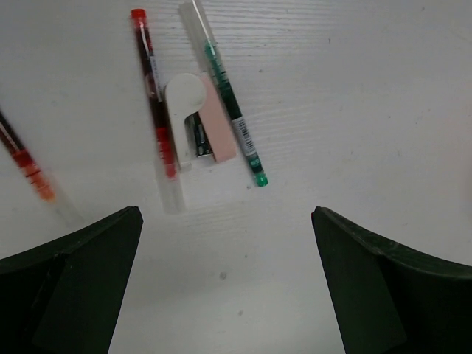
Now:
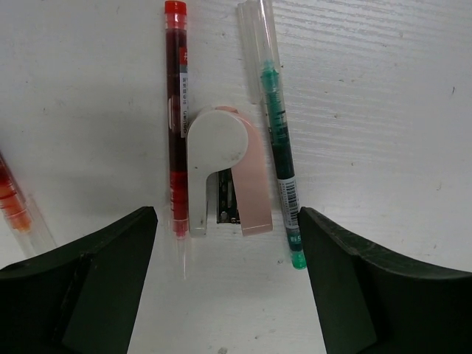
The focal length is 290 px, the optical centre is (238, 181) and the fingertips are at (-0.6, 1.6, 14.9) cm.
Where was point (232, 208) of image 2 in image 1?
[205, 142]
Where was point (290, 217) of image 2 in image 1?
[247, 146]
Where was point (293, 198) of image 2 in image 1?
[245, 131]
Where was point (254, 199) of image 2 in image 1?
[219, 133]
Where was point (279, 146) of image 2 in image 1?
[227, 95]
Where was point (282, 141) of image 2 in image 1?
[228, 91]
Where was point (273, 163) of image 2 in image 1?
[226, 109]
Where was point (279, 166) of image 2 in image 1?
[230, 110]
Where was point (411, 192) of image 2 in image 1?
[323, 115]
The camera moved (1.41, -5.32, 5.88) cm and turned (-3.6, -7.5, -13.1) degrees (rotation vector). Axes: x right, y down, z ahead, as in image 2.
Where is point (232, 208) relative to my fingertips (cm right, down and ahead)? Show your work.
In image 1: (205, 142)
Lens distortion: small
Without the rotation = (205, 142) rotated by (3.6, 7.5, 13.1) degrees = (254, 121)
Shift in y = 121 - 208 = -87 px
Pixels from centre = 121 - 181 = -60 px
Depth = (focal length * move down - pixels from centre * move ahead) / shift = (290 * (-5.32) - (-60) * 5.88) / (-87) = (-1542.8 - (-352.8)) / (-87) = -1190 / (-87) = 13.7 cm
Right of the camera = (x - centre x) * depth / focal length = (232 - 238) * 13.7 / 290 = -0.3 cm
Down from the camera = (y - centre y) * depth / focal length = (208 - 181) * 13.7 / 290 = 1.3 cm
From the fingertips = (right, down, depth) - fingertips = (-0.3, 1.3, 13.7) - (-0.6, 1.6, 14.9) = (0.3, -0.3, -1.2) cm
Between the fingers? maybe
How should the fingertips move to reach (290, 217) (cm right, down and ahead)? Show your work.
In image 1: (247, 146)
Lens distortion: small
Without the rotation = (247, 146) rotated by (3.6, 7.5, 13.1) degrees = (295, 134)
Shift in y = 134 - 217 = -83 px
Pixels from centre = 134 - 181 = -47 px
Depth = (focal length * move down - pixels from centre * move ahead) / shift = (290 * (-5.32) - (-47) * 5.88) / (-83) = (-1542.8 - (-276.36)) / (-83) = -1266.44 / (-83) = 15.3 cm
Right of the camera = (x - centre x) * depth / focal length = (290 - 238) * 15.3 / 290 = 2.7 cm
Down from the camera = (y - centre y) * depth / focal length = (217 - 181) * 15.3 / 290 = 1.9 cm
From the fingertips = (right, down, depth) - fingertips = (2.7, 1.9, 15.3) - (-0.6, 1.6, 14.9) = (3.3, 0.3, 0.4) cm
Between the fingers? maybe
